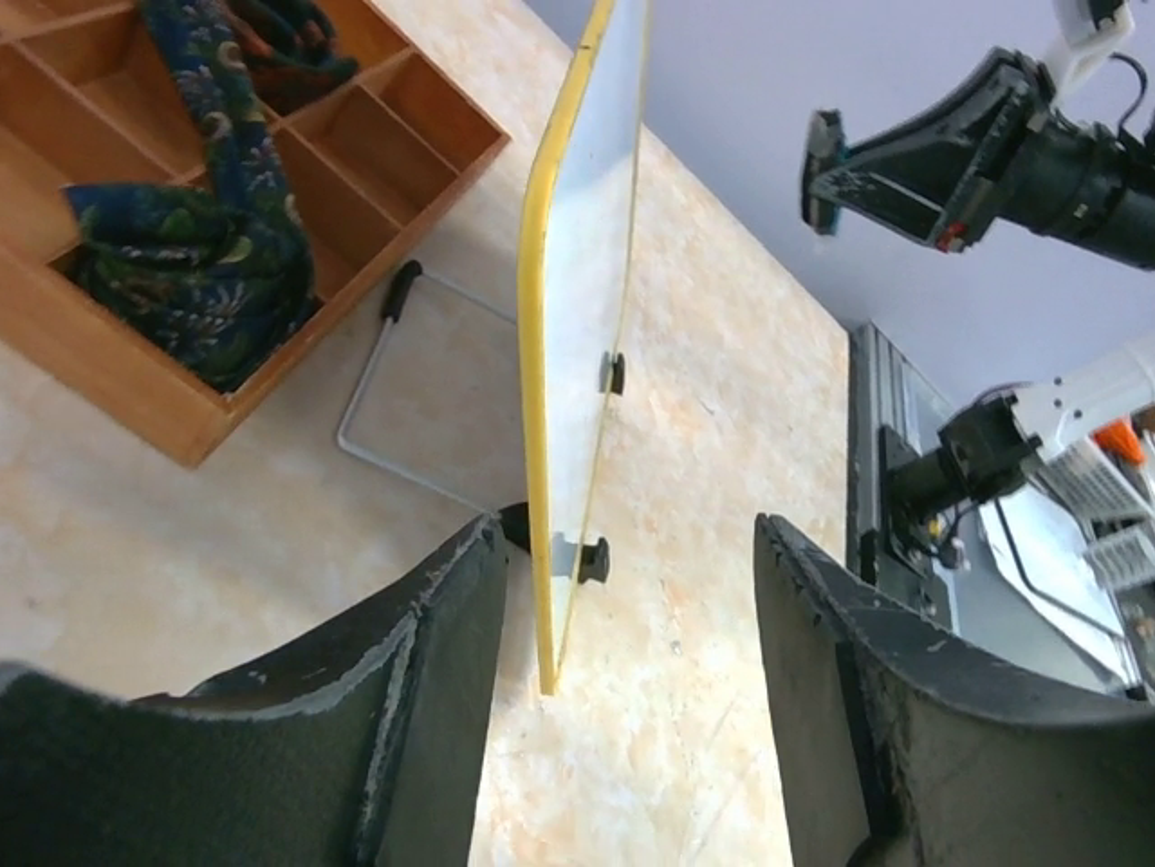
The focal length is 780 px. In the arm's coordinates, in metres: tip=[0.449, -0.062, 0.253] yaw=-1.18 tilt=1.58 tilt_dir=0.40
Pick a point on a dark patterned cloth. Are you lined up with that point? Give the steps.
Dark patterned cloth: pixel (194, 262)
Where the gripper would land if it went straight down: (267, 815)
Gap right in the picture ~ -0.105 m
Gap up in the picture ~ 0.170 m
Picture right, in the arm's axes = (cos(yaw), sin(yaw)) = (cos(-1.18), sin(-1.18)) = (0.381, -0.925)
Picture up, in the arm's axes = (-sin(yaw), cos(yaw)) = (0.925, 0.381)
Move = gap right * picture right + gap up * picture up = -0.105 * (0.381, -0.925) + 0.170 * (0.925, 0.381) = (0.117, 0.162) m
Target = tip + move = (0.449, -0.062) + (0.117, 0.162) = (0.566, 0.100) m
Length of the move = sqrt(0.117**2 + 0.162**2) = 0.200 m
Lined up (within 0.02 m)? 0.200 >= 0.02, so no
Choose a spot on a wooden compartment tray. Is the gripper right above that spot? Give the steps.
Wooden compartment tray: pixel (35, 109)
Where the gripper would land if it went straight down: (267, 815)
Gap right in the picture ~ -0.194 m
Gap up in the picture ~ 0.250 m
Picture right, in the arm's axes = (cos(yaw), sin(yaw)) = (cos(-1.18), sin(-1.18)) = (0.381, -0.925)
Picture up, in the arm's axes = (-sin(yaw), cos(yaw)) = (0.925, 0.381)
Move = gap right * picture right + gap up * picture up = -0.194 * (0.381, -0.925) + 0.250 * (0.925, 0.381) = (0.157, 0.275) m
Target = tip + move = (0.449, -0.062) + (0.157, 0.275) = (0.606, 0.213) m
Length of the move = sqrt(0.157**2 + 0.275**2) = 0.317 m
Lined up (within 0.02 m)? 0.317 >= 0.02, so no
